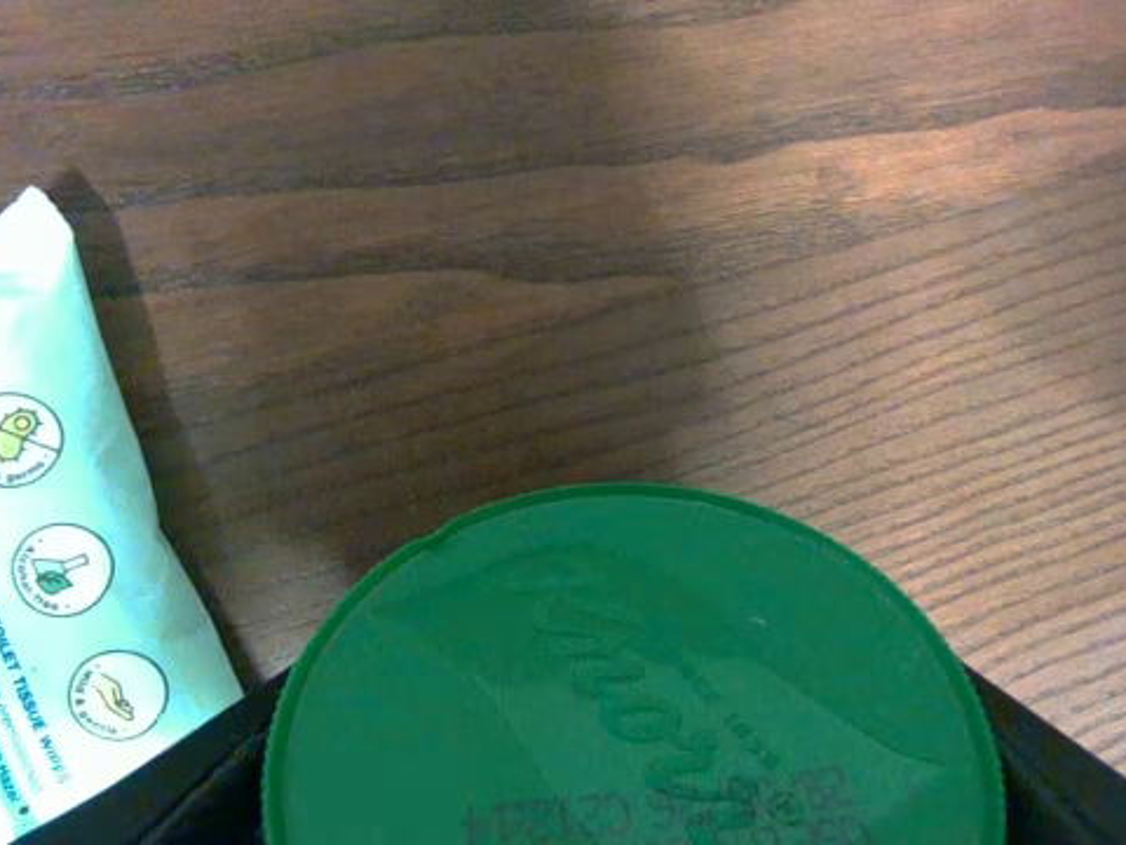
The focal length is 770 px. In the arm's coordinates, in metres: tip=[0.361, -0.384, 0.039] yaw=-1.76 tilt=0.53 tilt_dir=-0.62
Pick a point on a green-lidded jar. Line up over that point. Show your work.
Green-lidded jar: at (632, 670)
Where the gripper would land: (605, 693)
Error right in the picture ~ -0.004 m
Error up in the picture ~ 0.011 m
Picture right, in the arm's axes = (cos(yaw), sin(yaw)) = (cos(-1.76), sin(-1.76)) = (-0.188, -0.982)
Picture up, in the arm's axes = (-sin(yaw), cos(yaw)) = (0.982, -0.188)
Move = error right * picture right + error up * picture up = -0.004 * (-0.188, -0.982) + 0.011 * (0.982, -0.188) = (0.012, 0.002) m
Target = tip + move = (0.361, -0.384) + (0.012, 0.002) = (0.373, -0.382) m
Distance to move = sqrt(0.012**2 + 0.002**2) = 0.012 m
Already lined up (within 0.02 m)? 0.012 < 0.02, so yes
